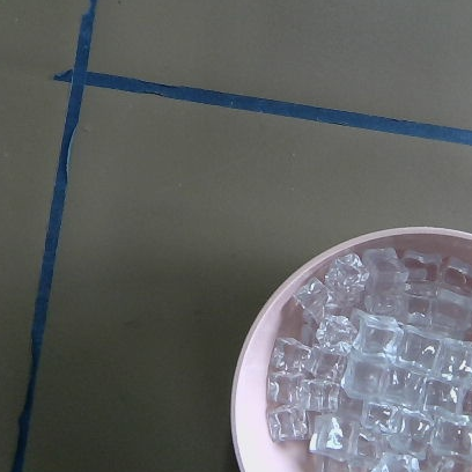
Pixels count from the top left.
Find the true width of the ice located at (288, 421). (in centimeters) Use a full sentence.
Edge to edge, the ice located at (288, 421) spans 2.3 cm.
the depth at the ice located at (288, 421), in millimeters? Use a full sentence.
The ice located at (288, 421) appears at a camera distance of 337 mm.
